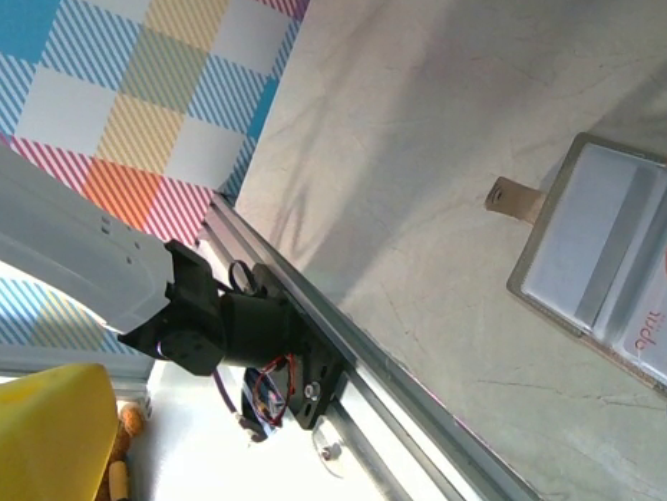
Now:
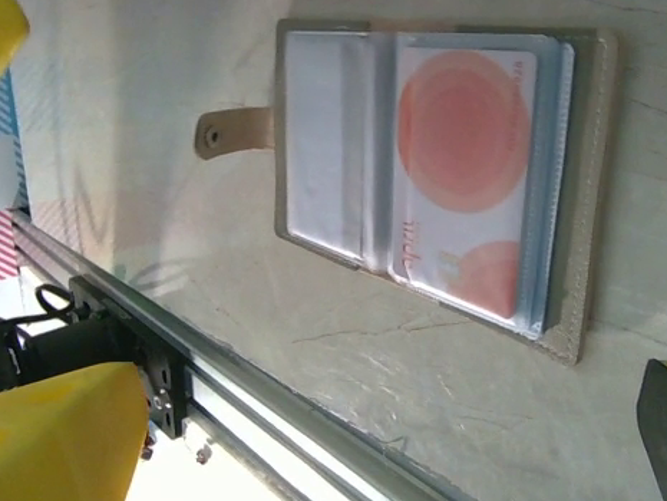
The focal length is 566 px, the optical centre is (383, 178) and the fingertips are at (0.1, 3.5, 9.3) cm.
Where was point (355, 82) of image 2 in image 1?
[640, 197]
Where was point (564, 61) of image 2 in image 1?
out of view
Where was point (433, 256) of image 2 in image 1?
out of view
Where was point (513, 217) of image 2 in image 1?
out of view
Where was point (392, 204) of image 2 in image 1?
[641, 296]
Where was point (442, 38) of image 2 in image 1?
out of view
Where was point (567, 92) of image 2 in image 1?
out of view
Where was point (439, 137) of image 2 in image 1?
out of view
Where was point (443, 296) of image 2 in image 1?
out of view
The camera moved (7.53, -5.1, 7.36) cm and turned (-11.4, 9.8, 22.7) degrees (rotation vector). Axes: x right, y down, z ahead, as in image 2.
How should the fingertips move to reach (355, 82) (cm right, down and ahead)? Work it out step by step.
Match in image 1: (640, 197)
Lens distortion: small
With the camera's turn undone = (640, 197) rotated by (11.4, -9.8, -22.7) degrees = (505, 8)
Parallax in x = 505 - 355 = 150 px
Pixels from centre = 505 - 383 = 122 px
Depth = (focal length * move right - pixels from centre * move ahead) / parallax = (566 * 7.53 - 122 * 7.36) / 150 = (4261.98 - 897.92) / 150 = 3364.06 / 150 = 22.4 cm
Right of the camera = (x - centre x) * depth / focal length = (355 - 383) * 22.4 / 566 = -1.1 cm
Down from the camera = (y - centre y) * depth / focal length = (82 - 178) * 22.4 / 566 = -3.8 cm
From the fingertips = (right, down, depth) - fingertips = (-1.1, -3.8, 22.4) - (0.1, 3.5, 9.3) = (-1.2, -7.3, 13.1) cm
Between the fingers? no
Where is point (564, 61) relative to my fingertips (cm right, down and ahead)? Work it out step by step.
Match in image 1: out of view, so can't triangulate
Estimated depth ≈ 16.0 cm
Right of the camera = (x - centre x) * depth / focal length = (564 - 383) * 16.0 / 566 = 5.1 cm
Down from the camera = (y - centre y) * depth / focal length = (61 - 178) * 16.0 / 566 = -3.3 cm
From the fingertips = (right, down, depth) - fingertips = (5.1, -3.3, 16.0) - (0.1, 3.5, 9.3) = (5.0, -6.8, 6.7) cm
Between the fingers? no
